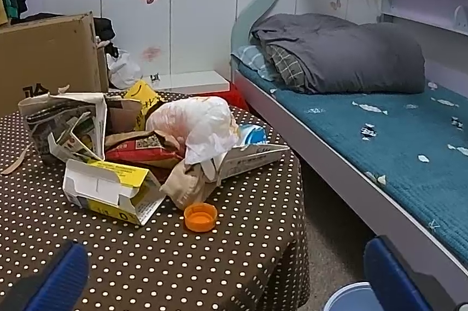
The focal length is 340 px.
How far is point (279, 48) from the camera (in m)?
1.565
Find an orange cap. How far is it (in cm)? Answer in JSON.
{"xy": [201, 217], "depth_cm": 30.5}
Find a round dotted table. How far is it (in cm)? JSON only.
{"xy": [15, 235], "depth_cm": 27.2}
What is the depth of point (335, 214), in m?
1.382
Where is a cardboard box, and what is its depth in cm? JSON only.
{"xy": [42, 61], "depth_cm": 107.1}
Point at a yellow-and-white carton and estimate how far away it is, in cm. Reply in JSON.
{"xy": [111, 189], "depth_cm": 29.4}
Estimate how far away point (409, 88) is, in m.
1.588
